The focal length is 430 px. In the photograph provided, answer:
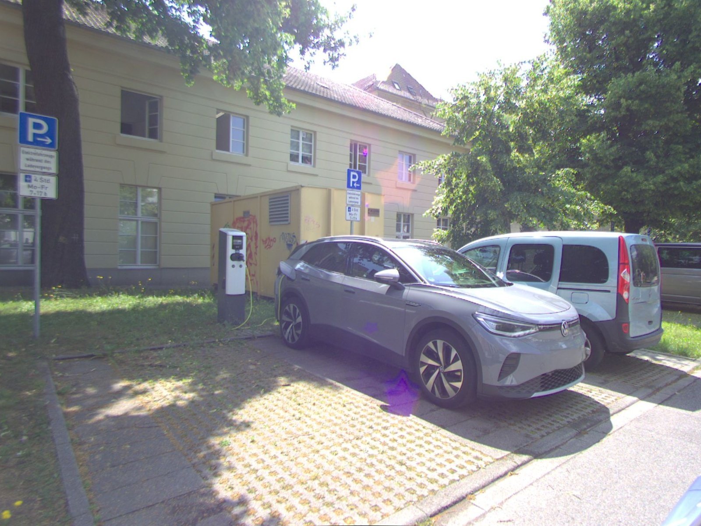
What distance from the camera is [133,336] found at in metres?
6.36

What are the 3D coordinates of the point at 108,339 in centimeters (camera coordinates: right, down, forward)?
(-336, 102, 621)

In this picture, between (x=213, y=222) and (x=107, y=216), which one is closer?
(x=213, y=222)

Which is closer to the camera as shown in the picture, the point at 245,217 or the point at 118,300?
the point at 118,300

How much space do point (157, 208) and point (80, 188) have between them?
3811mm

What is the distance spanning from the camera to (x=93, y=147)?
14414 mm

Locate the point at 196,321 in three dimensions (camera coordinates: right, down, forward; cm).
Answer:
(-260, 94, 748)

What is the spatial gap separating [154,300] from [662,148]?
1479 centimetres

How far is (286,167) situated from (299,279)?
13.3 m

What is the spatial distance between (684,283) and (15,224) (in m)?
19.8

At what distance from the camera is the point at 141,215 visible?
15616 millimetres

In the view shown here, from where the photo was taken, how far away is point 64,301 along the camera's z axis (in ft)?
30.5

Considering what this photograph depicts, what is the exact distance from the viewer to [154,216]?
15.9 meters

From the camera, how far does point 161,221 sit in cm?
1578

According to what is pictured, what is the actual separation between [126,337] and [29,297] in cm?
547

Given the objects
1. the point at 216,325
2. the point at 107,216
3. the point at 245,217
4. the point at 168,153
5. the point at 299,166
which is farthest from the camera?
the point at 299,166

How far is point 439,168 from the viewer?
11.3m

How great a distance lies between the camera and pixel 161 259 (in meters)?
15.8

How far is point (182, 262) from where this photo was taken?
1626 cm

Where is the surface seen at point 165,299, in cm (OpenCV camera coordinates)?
(-443, 84, 1062)

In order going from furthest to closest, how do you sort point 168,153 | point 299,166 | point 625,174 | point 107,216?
1. point 299,166
2. point 168,153
3. point 107,216
4. point 625,174

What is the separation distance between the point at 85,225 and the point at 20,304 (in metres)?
6.59

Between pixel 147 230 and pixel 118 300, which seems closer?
pixel 118 300
